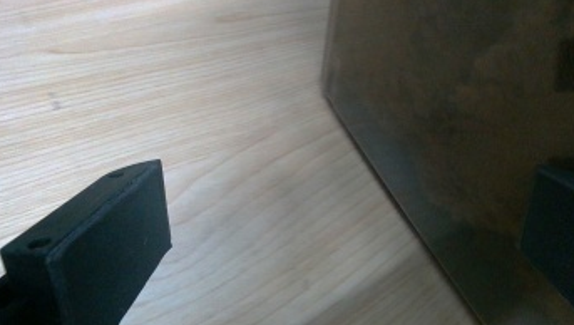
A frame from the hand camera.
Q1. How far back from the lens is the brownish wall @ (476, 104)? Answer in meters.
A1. 0.10

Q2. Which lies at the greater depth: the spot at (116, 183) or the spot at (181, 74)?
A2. spot at (181, 74)

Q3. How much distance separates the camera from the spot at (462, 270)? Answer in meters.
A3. 0.14

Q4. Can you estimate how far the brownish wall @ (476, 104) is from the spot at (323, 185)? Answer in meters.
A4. 0.08

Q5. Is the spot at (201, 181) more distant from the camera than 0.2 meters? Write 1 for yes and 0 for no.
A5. 0

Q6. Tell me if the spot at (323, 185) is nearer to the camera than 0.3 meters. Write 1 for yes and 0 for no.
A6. 1

